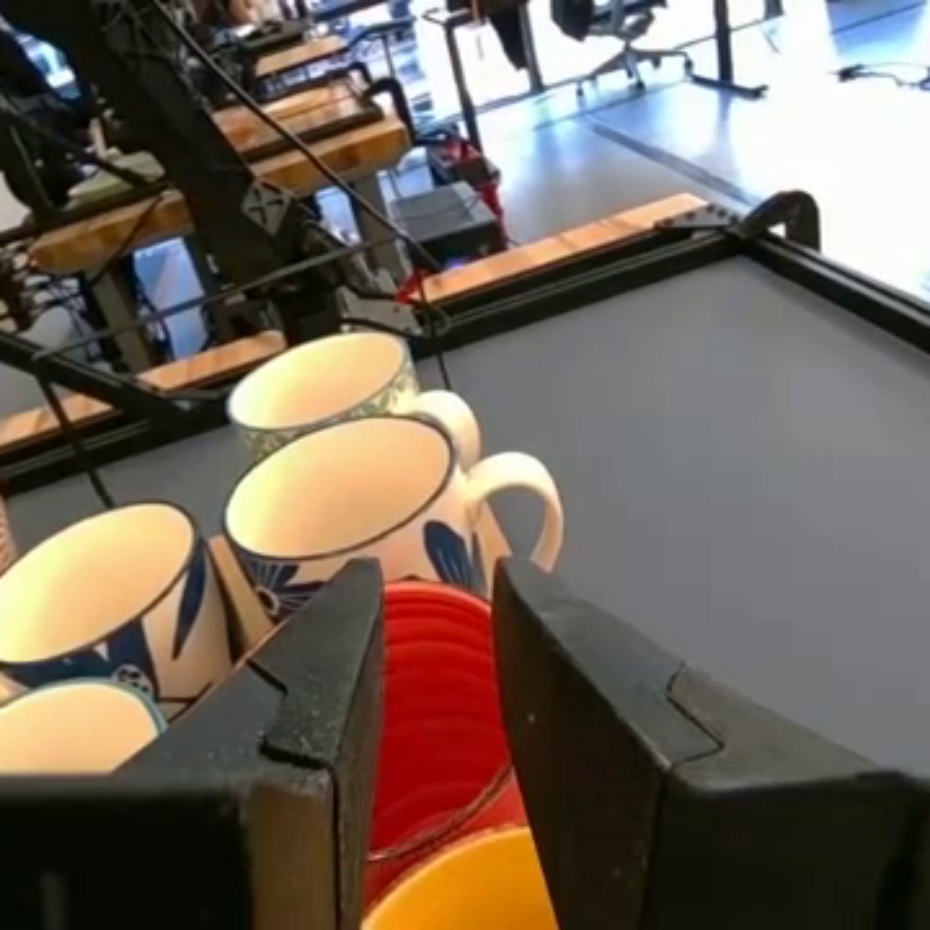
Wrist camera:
Given the gripper's current pointing direction, how far ahead of the fingertips is the yellow mug at pixel (479, 887) in centimeters? Tell me briefly.

3.7 cm along the approach axis.

If the end effector should aim straight at the yellow mug at pixel (479, 887), what in-plane move is needed in centimeters? Answer in a sentence.

That's 1.0 cm right and 8.9 cm down.

Tell me how far the end effector's fingertips are from the handle at pixel (510, 468). Measure in centimeters. Tell me briefly.

19.0 cm from the fingertips.

